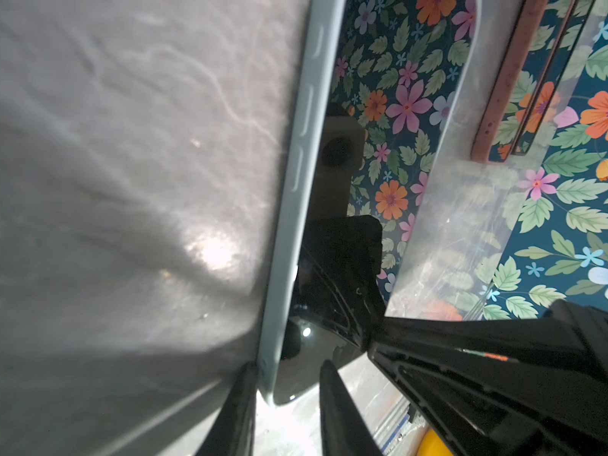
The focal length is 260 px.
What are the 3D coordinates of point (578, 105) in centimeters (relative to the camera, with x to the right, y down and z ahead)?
(50.9, -21.3, 50.6)

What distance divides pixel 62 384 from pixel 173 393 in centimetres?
2.9

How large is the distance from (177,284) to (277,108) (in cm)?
4.9

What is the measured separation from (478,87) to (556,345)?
0.13 m

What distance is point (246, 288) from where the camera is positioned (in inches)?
3.11

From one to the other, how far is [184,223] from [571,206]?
73.2 centimetres

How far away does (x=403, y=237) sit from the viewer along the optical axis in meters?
0.11

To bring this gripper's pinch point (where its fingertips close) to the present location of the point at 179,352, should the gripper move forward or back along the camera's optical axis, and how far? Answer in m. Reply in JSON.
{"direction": "back", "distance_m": 0.024}

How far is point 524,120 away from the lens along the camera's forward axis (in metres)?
0.21

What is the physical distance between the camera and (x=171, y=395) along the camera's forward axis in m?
0.07

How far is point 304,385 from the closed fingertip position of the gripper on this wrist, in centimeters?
2.4

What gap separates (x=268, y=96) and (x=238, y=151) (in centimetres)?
1.5

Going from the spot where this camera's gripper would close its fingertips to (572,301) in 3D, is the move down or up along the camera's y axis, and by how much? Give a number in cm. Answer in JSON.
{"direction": "down", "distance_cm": 8.9}

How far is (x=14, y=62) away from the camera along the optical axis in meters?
0.03

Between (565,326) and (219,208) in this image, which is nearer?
(219,208)

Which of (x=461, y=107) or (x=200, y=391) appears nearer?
(x=200, y=391)

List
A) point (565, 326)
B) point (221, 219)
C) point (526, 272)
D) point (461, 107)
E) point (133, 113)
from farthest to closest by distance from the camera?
point (526, 272) > point (461, 107) > point (565, 326) > point (221, 219) > point (133, 113)

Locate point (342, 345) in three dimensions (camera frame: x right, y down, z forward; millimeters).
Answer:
(18, 54, 124)

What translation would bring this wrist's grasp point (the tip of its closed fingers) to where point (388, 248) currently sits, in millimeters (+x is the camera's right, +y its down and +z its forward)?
(44, -43, 26)

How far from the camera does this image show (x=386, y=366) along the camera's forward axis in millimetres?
126

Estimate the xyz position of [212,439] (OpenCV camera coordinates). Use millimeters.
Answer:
(-22, 47, 59)

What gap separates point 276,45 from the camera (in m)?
0.06

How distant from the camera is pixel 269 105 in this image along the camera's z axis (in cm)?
6.3

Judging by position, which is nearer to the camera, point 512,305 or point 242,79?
point 242,79

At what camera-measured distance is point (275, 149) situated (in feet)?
0.23

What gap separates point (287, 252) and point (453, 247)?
0.23m

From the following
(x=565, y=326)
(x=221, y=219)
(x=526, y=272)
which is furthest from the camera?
(x=526, y=272)
